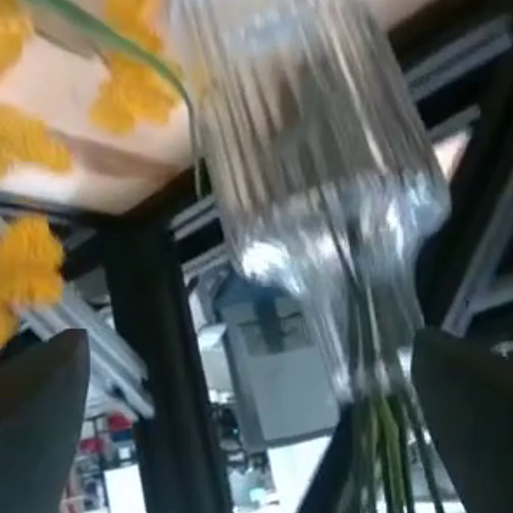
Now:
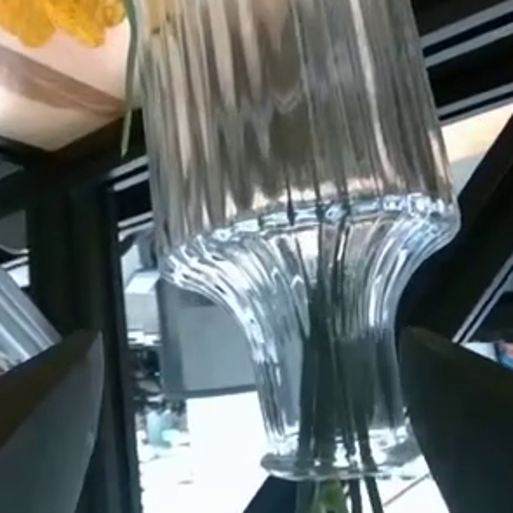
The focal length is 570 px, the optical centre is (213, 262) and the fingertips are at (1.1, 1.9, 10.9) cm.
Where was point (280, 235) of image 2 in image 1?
[315, 215]
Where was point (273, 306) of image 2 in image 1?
[319, 274]
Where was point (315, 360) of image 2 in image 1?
[357, 310]
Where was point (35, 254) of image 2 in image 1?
[118, 302]
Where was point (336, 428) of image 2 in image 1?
[378, 362]
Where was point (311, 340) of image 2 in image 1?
[351, 296]
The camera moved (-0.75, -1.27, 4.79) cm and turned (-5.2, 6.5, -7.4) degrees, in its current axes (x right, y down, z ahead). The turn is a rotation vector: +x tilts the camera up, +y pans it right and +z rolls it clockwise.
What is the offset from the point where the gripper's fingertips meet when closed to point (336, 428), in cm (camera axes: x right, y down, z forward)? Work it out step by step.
Match in image 1: (378, 362)
Lens distortion: small
With the camera's turn undone = (378, 362) rotated by (5.2, -6.5, 7.4) degrees = (298, 323)
Parallax in y = 323 − 428 = -105 px
Pixels from centre = 323 − 262 = 61 px
Depth = (focal length × move down − pixels from centre × move ahead) / parallax = (570 × (-1.27) − 61 × 4.79) / (-105) = (-723.9 − 292.19) / (-105) = -1016.09 / (-105) = 9.7 cm
Right of the camera = (x − centre x) × depth / focal length = (336 − 213) × 9.7 / 570 = 2.1 cm
Down from the camera = (y − centre y) × depth / focal length = (428 − 262) × 9.7 / 570 = 2.8 cm
From the fingertips = (right, down, depth) − fingertips = (2.1, 2.8, 9.7) − (1.1, 1.9, 10.9) = (1.0, 0.9, -1.2) cm
Between the fingers? yes
